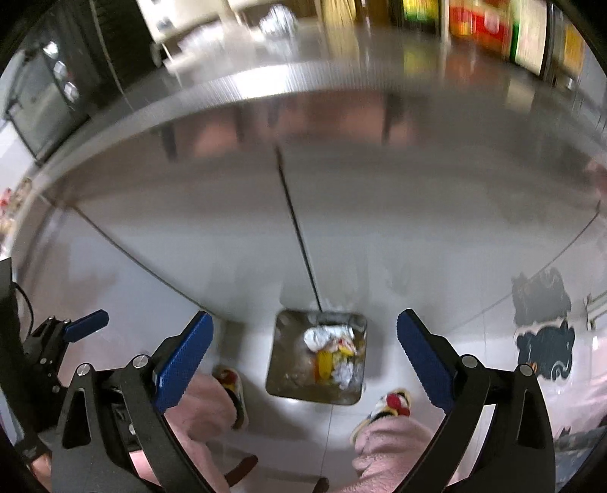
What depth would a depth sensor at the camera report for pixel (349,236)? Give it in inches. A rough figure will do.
9
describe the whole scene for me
a black gripper with blue pads is open over a pale, shiny tiled floor, where an open container holds crumpled scraps and wrappers. someone in fuzzy pink clothing and slippers is standing there. a shiny metal counter with bottles and jars on it runs across the top.
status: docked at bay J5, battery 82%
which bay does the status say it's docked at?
bay J5
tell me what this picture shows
it shows a gripper's view of a shiny counter with jars on top and an open container of crumpled wrappers below, near someone's slippered feet.
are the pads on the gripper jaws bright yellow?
no, the pads on the jaws are blue.
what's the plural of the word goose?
geese
